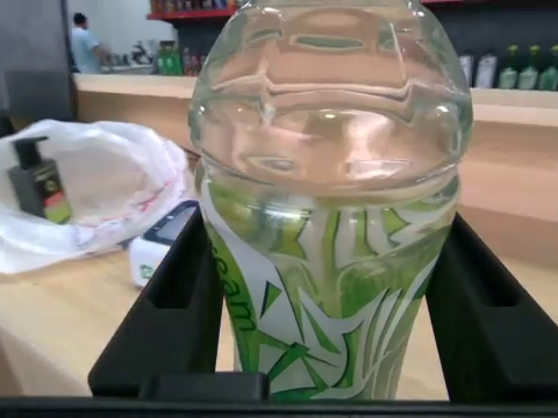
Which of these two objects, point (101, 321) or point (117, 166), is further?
point (117, 166)

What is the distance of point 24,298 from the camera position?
43.0cm

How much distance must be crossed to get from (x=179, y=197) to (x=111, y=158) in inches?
7.12

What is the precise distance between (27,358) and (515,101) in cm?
59.2

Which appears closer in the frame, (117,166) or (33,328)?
(33,328)

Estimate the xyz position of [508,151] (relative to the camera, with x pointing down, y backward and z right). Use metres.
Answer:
(-0.077, -0.493, 0.308)

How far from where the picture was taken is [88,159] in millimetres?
654

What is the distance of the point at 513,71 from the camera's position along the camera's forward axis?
161.9cm

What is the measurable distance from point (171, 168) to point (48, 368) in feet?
1.126

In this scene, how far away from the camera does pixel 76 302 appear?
417 millimetres

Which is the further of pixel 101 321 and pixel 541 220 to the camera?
pixel 541 220

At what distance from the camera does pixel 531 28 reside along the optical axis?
1645 millimetres

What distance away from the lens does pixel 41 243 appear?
1.602ft

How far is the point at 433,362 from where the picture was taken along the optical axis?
311mm

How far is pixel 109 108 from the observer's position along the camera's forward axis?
3.155 ft

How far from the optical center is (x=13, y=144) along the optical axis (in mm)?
534

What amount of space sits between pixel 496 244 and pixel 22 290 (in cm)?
56.7

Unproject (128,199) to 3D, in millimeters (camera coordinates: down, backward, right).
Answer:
(-17, -660, -258)

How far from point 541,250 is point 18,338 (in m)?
0.579

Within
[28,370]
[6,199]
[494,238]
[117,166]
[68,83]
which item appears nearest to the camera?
[28,370]

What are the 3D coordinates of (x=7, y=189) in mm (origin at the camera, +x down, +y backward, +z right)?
(-28, -558, -391)

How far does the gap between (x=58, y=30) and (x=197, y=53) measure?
5.150 feet

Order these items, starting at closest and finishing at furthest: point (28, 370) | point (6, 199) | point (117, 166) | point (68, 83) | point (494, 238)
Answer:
point (28, 370)
point (494, 238)
point (6, 199)
point (117, 166)
point (68, 83)
